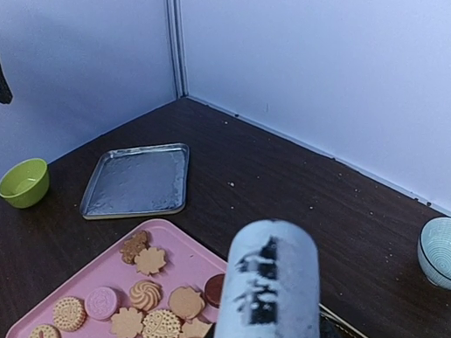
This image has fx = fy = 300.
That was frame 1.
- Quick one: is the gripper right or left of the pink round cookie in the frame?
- Right.
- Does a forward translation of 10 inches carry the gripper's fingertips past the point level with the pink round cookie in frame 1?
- Yes.
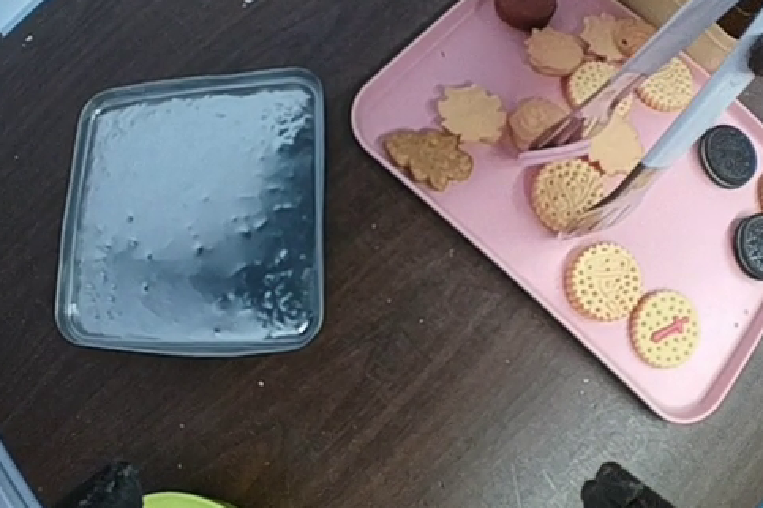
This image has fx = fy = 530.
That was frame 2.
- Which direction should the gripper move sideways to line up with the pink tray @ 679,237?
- Right.
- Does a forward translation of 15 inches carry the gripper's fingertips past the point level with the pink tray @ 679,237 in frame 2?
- Yes.
